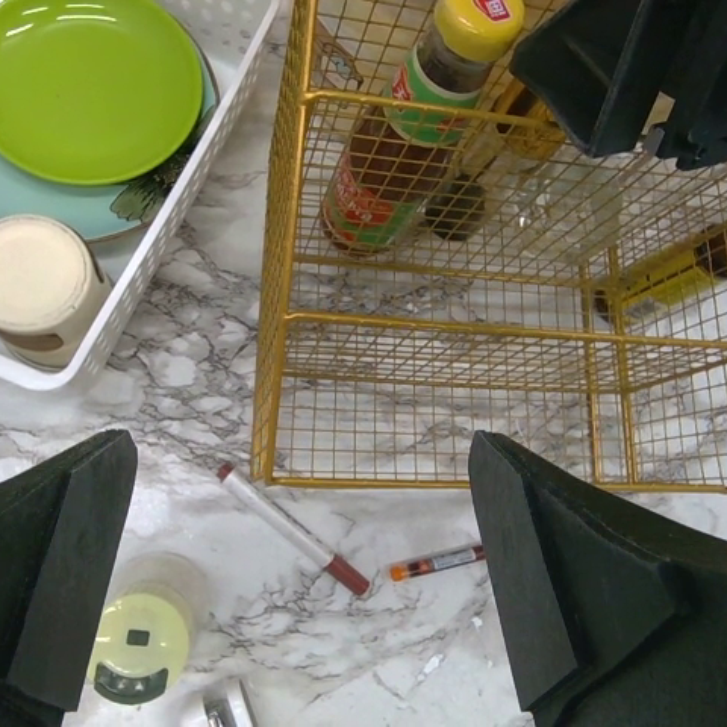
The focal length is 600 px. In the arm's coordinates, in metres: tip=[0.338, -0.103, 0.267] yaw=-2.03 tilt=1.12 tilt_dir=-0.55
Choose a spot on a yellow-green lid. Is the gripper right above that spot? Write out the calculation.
Yellow-green lid: at (479, 29)
Spot straight below the gripper: (244, 489)
Error right in the image ≈ 0.068 m
Error up in the image ≈ 0.155 m
Image right, in the arm's axes = (cos(yaw), sin(yaw)) = (cos(-2.03), sin(-2.03)) = (-0.443, -0.896)
Image up, in the arm's axes = (-sin(yaw), cos(yaw)) = (0.896, -0.443)
Move = error right × image right + error up × image up = 0.068 × (-0.443, -0.896) + 0.155 × (0.896, -0.443) = (0.109, -0.130) m
Target = tip + move = (0.338, -0.103) + (0.109, -0.130) = (0.447, -0.233) m
Distance to move = √(0.109² + (-0.130)²) = 0.170 m
Lined up (within 0.02 m)? 0.170 ≥ 0.02, so no
